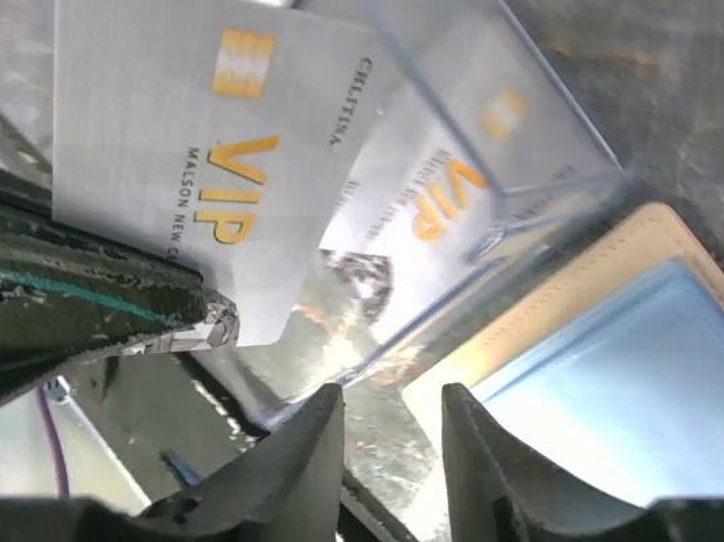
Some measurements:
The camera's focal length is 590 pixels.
Assuming the credit card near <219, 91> does not move, does the gripper need to slide leftward to line up with it?
Answer: Yep
The direction from the tan card holder near <651, 238> to the credit card in the image: down or up?
Answer: Up
In this view, are the fingertips located to the right of the tan card holder near <651, 238>?
Answer: Nope
